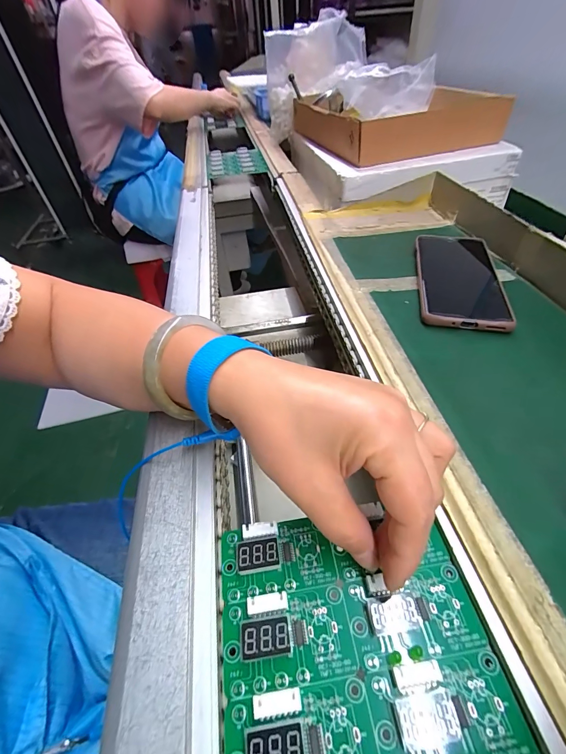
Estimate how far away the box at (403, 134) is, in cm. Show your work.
Opposite edges: (293, 128), (512, 110)
True size ≈ 39.1 cm
Apparent size = √((512 - 293)² + (128 - 110)²) = 220 px
Focal length ≈ 340 px
Depth = focal length · true size / apparent size = 340 · 39.1 / 220 = 60.4 cm
